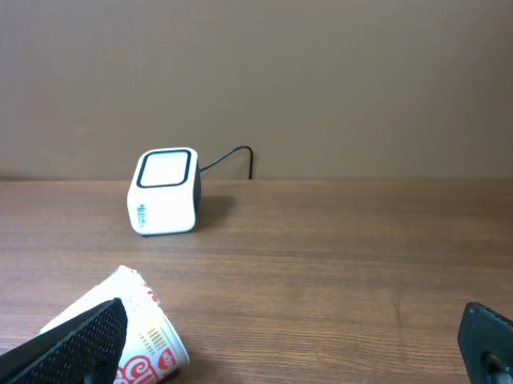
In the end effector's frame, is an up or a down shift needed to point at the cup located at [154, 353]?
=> down
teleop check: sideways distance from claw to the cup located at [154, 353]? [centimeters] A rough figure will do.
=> left by 10 cm
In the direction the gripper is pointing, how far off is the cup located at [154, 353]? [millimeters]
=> 99 mm
